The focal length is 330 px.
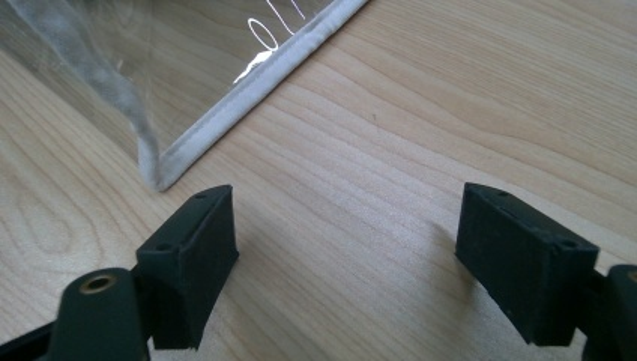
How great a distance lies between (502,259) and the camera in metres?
0.07

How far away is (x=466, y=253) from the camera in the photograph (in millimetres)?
96

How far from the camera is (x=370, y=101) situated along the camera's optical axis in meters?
0.14

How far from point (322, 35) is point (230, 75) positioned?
0.151 ft

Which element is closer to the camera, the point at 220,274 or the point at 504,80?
the point at 220,274

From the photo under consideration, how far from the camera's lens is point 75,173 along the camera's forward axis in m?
0.12

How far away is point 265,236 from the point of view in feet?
0.36

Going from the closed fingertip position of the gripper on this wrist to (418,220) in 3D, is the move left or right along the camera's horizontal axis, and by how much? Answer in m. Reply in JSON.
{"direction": "right", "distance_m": 0.026}

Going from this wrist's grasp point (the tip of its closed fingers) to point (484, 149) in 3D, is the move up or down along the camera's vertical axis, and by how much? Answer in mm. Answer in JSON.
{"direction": "up", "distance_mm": 19}

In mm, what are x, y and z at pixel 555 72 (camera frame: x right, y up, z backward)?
(110, 49, -150)

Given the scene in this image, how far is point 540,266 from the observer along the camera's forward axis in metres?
0.06

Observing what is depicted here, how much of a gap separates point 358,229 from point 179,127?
0.267 feet

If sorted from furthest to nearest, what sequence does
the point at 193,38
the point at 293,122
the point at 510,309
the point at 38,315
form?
1. the point at 193,38
2. the point at 293,122
3. the point at 38,315
4. the point at 510,309

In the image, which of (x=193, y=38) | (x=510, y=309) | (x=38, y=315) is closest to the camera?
(x=510, y=309)

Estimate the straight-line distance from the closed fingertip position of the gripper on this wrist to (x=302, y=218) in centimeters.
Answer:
1.6

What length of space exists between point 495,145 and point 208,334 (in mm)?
123

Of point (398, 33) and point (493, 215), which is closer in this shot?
point (493, 215)

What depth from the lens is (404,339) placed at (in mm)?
95

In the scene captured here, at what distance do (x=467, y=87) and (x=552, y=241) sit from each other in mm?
101

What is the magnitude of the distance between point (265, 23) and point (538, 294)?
0.520 ft

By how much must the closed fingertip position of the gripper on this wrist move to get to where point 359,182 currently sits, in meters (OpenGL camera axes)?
(0.007, 0.006, -0.008)

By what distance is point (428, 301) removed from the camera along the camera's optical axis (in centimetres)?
10.0

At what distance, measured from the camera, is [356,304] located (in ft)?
0.33

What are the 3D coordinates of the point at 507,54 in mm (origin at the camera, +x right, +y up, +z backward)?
(90, 60, -155)

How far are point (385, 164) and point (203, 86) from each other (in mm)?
85

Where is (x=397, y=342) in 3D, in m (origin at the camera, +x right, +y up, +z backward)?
(0.023, -0.047, -0.094)
